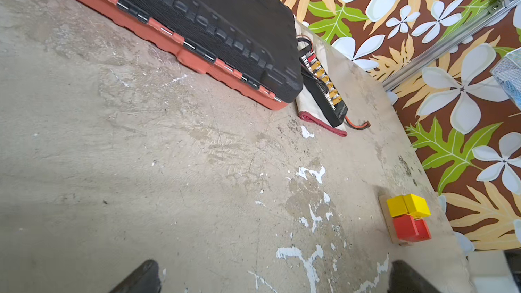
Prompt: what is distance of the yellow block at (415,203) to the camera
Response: roughly 37.8 cm

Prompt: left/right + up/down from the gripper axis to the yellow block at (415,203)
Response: right: 23.2 cm and down: 16.4 cm

